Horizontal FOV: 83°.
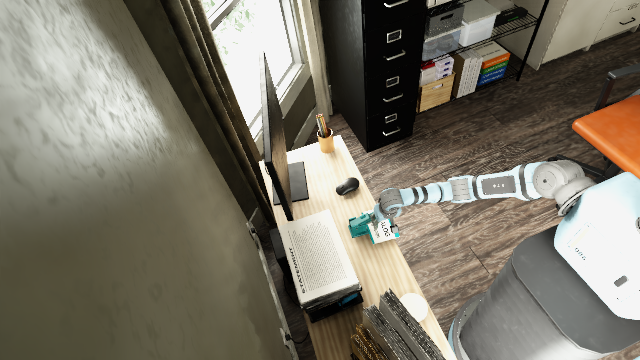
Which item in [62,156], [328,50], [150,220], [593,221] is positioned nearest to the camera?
[62,156]

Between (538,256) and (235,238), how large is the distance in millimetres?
1086

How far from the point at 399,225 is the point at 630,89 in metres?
2.119

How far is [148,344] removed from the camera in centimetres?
46.9

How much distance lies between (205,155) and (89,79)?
38.95 inches

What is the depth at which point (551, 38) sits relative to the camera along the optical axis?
2.747m

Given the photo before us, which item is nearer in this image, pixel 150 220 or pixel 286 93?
pixel 150 220

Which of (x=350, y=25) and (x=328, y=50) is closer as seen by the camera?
(x=350, y=25)

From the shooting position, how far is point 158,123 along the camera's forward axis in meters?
0.990

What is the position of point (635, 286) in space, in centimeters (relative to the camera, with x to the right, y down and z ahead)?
(66.5, 22.5, 76.6)

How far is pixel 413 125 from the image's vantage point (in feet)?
9.205

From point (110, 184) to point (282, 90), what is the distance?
1877mm

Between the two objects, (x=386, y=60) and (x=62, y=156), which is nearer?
(x=62, y=156)

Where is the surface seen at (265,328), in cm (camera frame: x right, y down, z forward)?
(-20.6, 56.1, 137.4)

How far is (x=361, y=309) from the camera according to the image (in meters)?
1.286

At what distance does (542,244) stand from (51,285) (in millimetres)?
1112

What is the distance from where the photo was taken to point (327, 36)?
252.7 centimetres

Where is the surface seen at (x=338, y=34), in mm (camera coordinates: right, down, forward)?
(117, -917, 2292)

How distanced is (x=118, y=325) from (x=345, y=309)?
971 millimetres

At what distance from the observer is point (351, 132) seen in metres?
2.846

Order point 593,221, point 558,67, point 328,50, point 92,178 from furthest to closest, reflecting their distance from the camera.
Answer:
point 558,67 → point 328,50 → point 593,221 → point 92,178

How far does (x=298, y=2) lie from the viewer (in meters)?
2.129

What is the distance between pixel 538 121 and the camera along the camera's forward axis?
2670 mm
